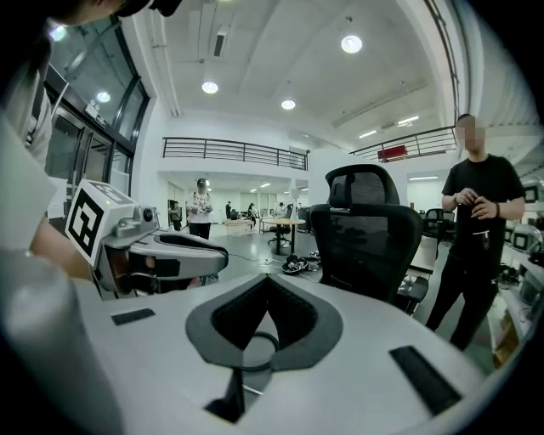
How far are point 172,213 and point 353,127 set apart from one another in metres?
10.67

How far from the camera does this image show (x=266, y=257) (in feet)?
8.65

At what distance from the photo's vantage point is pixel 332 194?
48.3cm

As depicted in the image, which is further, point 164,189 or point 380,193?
point 164,189

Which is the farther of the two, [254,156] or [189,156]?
[254,156]

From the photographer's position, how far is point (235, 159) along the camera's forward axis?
4.82m

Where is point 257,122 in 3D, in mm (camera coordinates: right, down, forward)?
(-481, -4004, 5045)

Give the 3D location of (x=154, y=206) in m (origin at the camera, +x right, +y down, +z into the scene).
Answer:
(-3.851, -0.216, 3.517)

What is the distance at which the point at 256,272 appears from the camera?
2.02m

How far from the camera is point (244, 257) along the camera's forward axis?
2648 millimetres

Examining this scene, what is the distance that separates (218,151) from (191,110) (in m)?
2.16

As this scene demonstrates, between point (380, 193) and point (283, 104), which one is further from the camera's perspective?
point (283, 104)

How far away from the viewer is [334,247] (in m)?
0.57

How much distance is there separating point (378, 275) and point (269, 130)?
6427mm

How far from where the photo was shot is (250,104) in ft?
15.23

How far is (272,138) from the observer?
5410mm

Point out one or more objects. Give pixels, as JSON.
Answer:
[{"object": "hose", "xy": [254, 343]}]

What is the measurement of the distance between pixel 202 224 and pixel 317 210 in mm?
2304
